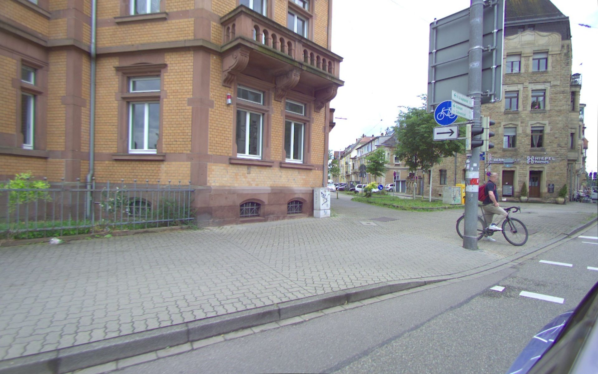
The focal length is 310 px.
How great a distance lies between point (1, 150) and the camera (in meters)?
7.48

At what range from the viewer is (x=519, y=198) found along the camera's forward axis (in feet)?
98.3

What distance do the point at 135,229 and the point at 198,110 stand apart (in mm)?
3290

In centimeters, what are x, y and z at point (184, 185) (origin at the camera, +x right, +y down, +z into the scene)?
(-295, 6, 827)

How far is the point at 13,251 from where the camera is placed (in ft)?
17.0

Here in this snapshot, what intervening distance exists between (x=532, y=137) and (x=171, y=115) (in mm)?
40070

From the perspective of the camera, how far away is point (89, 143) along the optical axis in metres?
8.87

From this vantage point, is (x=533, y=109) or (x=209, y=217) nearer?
(x=209, y=217)

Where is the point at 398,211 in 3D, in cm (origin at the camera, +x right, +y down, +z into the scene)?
(459, 119, 1375)

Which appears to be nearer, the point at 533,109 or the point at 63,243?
the point at 63,243

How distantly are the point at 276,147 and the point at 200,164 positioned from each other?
2786mm

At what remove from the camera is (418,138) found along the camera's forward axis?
1952cm

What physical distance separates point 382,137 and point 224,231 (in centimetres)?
6610

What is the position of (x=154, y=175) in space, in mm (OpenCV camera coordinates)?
(-3885, -201, 8515)

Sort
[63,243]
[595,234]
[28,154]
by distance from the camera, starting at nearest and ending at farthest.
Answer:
[63,243] → [28,154] → [595,234]

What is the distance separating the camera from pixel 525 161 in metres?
29.8

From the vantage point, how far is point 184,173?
8.30m

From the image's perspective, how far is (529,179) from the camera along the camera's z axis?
29.7m

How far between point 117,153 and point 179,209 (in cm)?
260

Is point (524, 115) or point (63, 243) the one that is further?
point (524, 115)

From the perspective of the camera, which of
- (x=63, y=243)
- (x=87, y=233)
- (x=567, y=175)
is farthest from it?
(x=567, y=175)

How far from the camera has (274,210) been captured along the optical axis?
32.9 ft

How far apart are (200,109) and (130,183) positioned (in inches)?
112
